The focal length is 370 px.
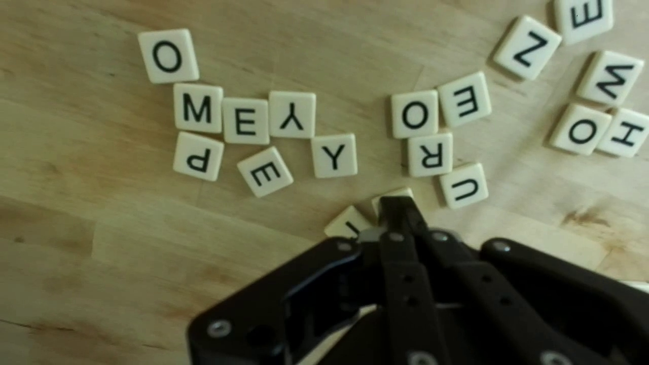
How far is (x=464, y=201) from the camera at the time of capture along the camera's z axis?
170 mm

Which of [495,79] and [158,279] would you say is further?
[158,279]

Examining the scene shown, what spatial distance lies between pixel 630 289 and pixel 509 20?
0.101 meters

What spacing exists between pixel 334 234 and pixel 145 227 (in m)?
0.090

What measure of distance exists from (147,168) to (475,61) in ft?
0.478

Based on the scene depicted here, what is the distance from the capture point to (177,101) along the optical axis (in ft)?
0.489

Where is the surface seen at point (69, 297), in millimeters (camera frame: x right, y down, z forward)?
(-134, 59, 193)

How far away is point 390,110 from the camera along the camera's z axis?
0.512 ft

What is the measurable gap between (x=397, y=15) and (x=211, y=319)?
12.2cm

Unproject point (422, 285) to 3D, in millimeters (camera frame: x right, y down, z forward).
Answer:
(24, 26, 94)

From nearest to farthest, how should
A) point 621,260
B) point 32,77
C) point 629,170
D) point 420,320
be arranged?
point 420,320 < point 32,77 < point 629,170 < point 621,260

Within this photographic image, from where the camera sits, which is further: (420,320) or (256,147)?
(256,147)

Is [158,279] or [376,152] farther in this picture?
[158,279]

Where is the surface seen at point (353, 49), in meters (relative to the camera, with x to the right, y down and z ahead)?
(0.010, -0.053, 0.146)

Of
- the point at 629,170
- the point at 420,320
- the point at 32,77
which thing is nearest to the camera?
the point at 420,320

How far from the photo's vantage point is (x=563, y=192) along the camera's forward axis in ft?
0.572

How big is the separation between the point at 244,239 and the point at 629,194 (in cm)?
18.4

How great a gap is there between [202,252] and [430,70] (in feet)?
0.442

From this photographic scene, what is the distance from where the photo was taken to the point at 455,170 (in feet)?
0.543

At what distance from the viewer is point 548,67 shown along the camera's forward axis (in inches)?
5.95

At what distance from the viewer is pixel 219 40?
0.144 meters

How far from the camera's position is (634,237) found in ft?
0.609

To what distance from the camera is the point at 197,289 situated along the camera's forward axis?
193 millimetres
